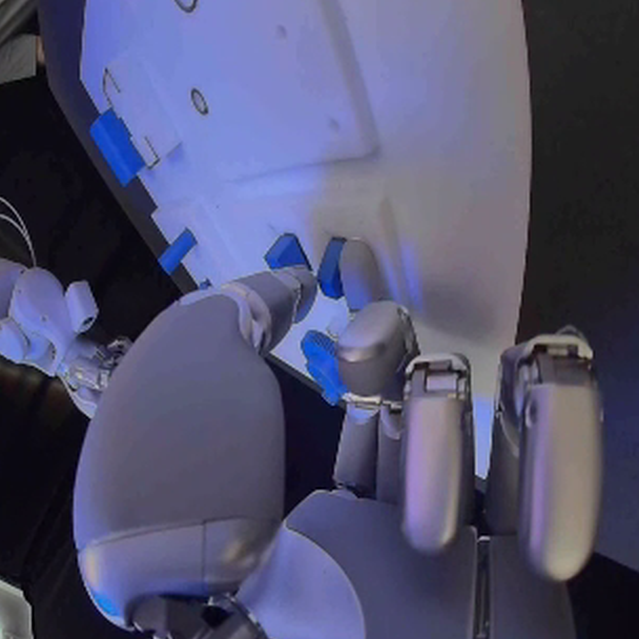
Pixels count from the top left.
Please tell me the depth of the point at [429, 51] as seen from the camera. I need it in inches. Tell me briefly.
2.5 in, roughly.

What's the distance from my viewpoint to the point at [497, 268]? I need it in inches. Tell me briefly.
3.7 in.

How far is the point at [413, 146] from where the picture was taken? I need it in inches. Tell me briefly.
About 3.4 in.

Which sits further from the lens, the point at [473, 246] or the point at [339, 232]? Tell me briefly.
the point at [339, 232]

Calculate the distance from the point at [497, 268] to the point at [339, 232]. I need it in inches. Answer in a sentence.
That's roughly 2.7 in.

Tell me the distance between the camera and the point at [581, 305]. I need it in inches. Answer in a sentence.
That's 3.1 in.

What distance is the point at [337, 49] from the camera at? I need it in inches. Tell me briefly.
Approximately 2.9 in.

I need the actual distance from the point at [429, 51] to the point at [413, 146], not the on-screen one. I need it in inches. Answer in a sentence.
It comes to 1.1 in.

